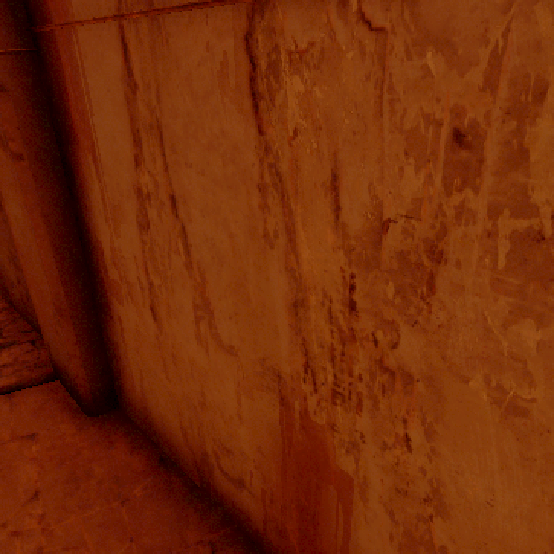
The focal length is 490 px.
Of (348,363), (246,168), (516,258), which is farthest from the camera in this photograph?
(246,168)

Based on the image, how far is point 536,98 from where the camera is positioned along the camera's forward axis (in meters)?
1.20

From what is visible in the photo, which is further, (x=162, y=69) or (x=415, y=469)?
(x=162, y=69)

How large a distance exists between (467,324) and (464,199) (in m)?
0.38

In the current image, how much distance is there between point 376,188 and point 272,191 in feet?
1.70

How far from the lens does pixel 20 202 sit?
3.82 meters

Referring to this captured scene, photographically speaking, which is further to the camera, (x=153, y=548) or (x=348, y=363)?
(x=153, y=548)

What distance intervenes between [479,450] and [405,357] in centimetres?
39

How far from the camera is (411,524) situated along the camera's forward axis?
1956 mm

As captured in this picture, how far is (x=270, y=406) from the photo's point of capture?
2.52 meters

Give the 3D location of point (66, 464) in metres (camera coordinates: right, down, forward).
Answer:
(-1.77, 1.59, 3.94)

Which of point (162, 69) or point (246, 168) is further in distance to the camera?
point (162, 69)

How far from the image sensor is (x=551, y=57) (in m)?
1.16

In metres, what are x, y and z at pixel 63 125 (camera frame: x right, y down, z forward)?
(-1.47, -1.02, 3.45)

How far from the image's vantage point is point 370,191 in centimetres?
164

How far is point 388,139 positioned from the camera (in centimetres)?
154

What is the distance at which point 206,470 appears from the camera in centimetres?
346

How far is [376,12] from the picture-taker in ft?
4.78

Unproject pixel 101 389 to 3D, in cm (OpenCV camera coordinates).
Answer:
(-164, 107, 444)

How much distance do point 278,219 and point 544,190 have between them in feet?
3.36

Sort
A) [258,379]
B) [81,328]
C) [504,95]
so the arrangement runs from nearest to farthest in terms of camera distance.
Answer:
[504,95]
[258,379]
[81,328]

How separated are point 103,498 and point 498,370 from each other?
327 centimetres

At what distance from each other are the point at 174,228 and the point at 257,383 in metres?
0.96
